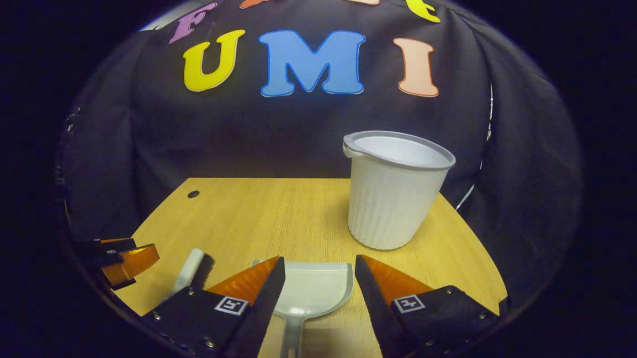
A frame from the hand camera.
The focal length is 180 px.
Tell me how far it is between the garbage bin located at (x=393, y=188) and the dustpan located at (x=313, y=288). A rough figure will do.

26 cm

Where along the depth axis is the garbage bin located at (x=393, y=188), counting from the camera? A rough figure will do.

28 cm

So how far away from us is the dustpan located at (x=313, y=288) in this picture? A rough figure will do.

28 cm

whats closer to the camera pixel (x=292, y=257) or pixel (x=258, y=73)

pixel (x=292, y=257)

I'm wondering how far pixel (x=373, y=139) is from pixel (x=356, y=75). A rough figure will do.

32 cm

